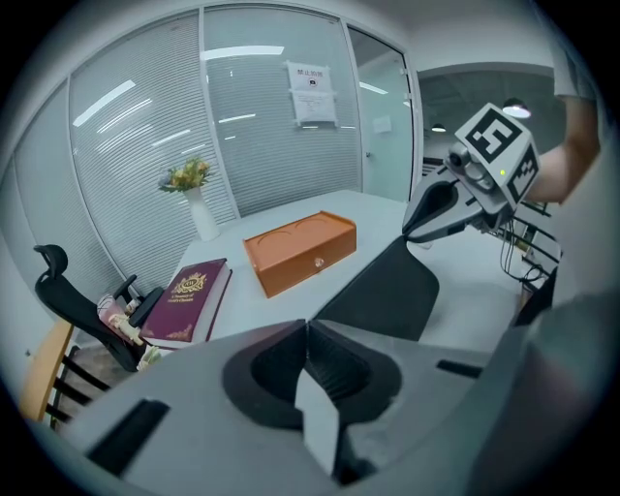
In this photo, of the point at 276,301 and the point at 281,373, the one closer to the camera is the point at 281,373.
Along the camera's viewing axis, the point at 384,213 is 0.543 m out.
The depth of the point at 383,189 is 2.034 m.
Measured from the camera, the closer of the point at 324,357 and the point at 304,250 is the point at 324,357.
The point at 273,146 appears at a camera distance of 0.833 m.
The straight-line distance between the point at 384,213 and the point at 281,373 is 0.609 m.
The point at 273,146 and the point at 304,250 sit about 0.895 m from each other.
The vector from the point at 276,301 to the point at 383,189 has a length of 2.370 m.
